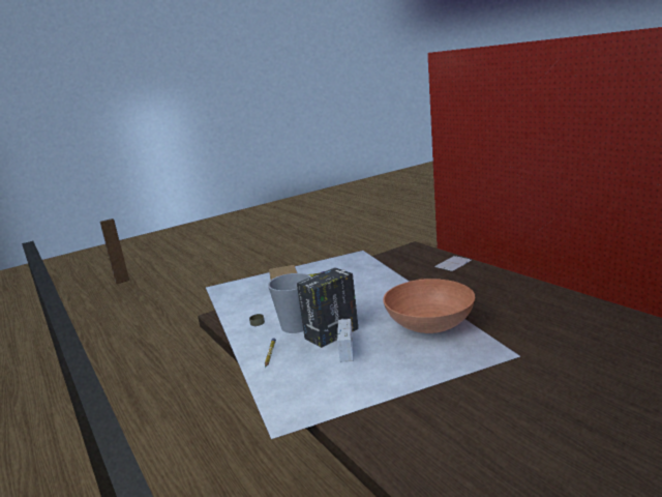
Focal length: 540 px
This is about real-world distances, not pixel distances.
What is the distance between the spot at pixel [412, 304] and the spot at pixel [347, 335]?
213 millimeters
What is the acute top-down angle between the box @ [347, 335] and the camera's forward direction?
4 degrees
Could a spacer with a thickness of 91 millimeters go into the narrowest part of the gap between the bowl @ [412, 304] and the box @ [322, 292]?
No
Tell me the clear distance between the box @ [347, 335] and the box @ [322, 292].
7 millimeters
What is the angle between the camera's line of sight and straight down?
71 degrees
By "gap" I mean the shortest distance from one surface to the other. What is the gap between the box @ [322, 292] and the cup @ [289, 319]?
15 millimeters
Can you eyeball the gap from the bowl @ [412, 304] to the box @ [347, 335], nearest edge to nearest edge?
72 millimeters
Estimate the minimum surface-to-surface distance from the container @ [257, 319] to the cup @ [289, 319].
43 millimeters
